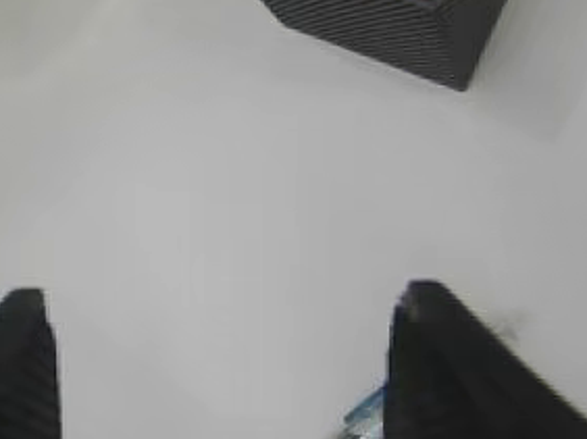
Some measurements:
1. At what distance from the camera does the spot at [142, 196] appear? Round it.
Maybe 37cm.
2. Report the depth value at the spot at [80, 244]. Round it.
Looks like 38cm.
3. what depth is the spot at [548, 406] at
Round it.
Estimated at 9cm.
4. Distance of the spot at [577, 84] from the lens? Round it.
Roughly 34cm.
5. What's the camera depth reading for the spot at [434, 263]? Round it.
Close to 35cm.
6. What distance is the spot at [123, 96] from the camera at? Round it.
38cm.
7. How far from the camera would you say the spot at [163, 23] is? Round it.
Its depth is about 38cm.
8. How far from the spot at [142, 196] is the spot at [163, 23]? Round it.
7cm
